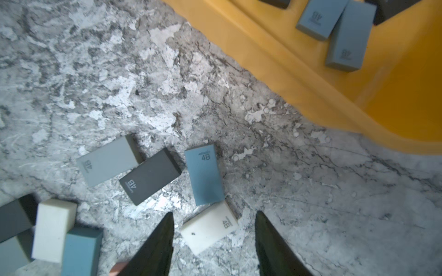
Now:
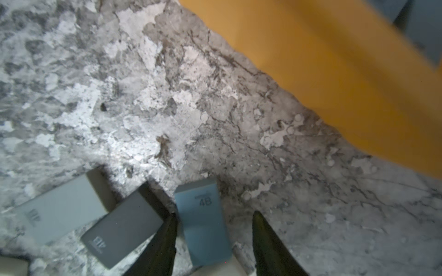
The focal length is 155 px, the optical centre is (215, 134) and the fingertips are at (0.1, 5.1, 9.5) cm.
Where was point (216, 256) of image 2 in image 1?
[214, 197]
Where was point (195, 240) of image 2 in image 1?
[198, 187]
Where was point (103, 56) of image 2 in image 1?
[138, 58]
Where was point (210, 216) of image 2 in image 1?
[209, 168]
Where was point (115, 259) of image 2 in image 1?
[142, 199]
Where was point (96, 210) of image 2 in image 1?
[130, 161]
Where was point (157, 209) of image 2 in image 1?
[173, 163]
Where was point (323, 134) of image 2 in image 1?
[290, 113]
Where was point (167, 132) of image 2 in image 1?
[180, 110]
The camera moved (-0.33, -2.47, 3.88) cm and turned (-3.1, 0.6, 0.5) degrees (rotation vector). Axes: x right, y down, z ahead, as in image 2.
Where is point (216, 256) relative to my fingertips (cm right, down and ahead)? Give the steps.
Match in image 1: (214, 197)
Lens distortion: small
Without the rotation = (214, 197) rotated by (3.1, -0.6, -0.5) degrees = (213, 187)
Disparity in y = 187 − 256 = -69 px
Pixels from centre = 187 − 134 = 53 px
Depth = (focal length × move down − pixels from centre × move ahead) / disparity = (155 × (-2.47) − 53 × 3.88) / (-69) = (-382.85 − 205.64) / (-69) = -588.49 / (-69) = 8.5 cm
Right of the camera ≈ 0.1 cm
Down from the camera ≈ 6.3 cm
Offset = (right, down, depth) − fingertips = (0.1, 6.3, 8.5) − (0.1, 5.1, 9.5) = (0.0, 1.2, -1.0) cm
Between the fingers? yes
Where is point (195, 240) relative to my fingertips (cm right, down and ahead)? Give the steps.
Match in image 1: (198, 187)
Lens distortion: small
Without the rotation = (198, 187) rotated by (3.1, -0.6, -0.5) degrees = (197, 178)
Disparity in y = 178 − 240 = -62 px
Pixels from centre = 178 − 134 = 44 px
Depth = (focal length × move down − pixels from centre × move ahead) / disparity = (155 × (-2.47) − 44 × 3.88) / (-62) = (-382.85 − 170.72) / (-62) = -553.57 / (-62) = 8.9 cm
Right of the camera ≈ -1.2 cm
Down from the camera ≈ 5.7 cm
Offset = (right, down, depth) − fingertips = (-1.2, 5.7, 8.9) − (0.1, 5.1, 9.5) = (-1.3, 0.6, -0.6) cm
Between the fingers? yes
